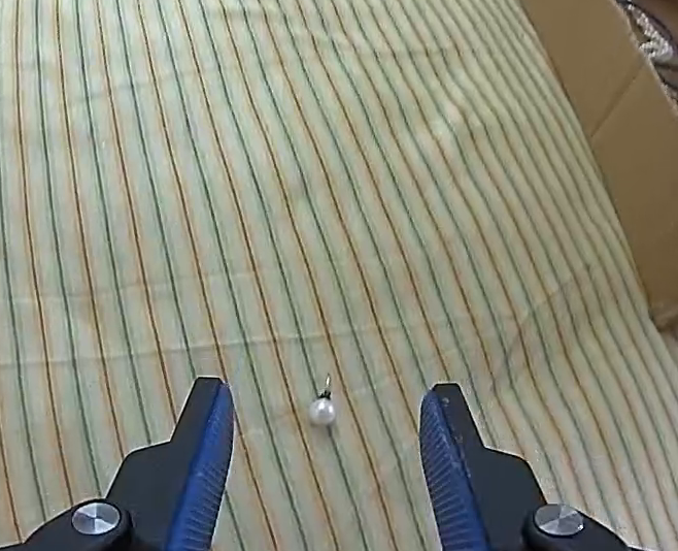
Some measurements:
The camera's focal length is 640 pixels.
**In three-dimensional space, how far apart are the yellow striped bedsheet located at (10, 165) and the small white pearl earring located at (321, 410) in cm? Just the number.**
14.1

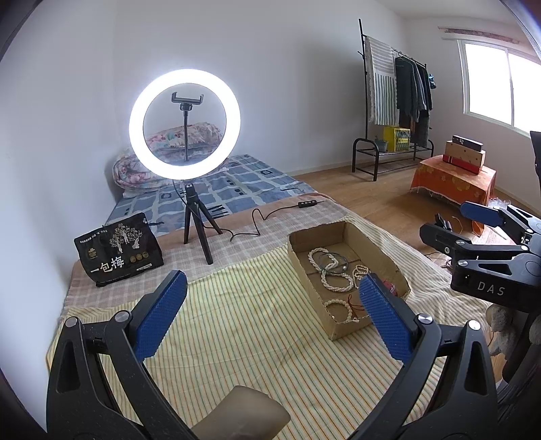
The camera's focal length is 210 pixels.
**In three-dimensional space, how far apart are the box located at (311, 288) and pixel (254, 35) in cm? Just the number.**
195.1

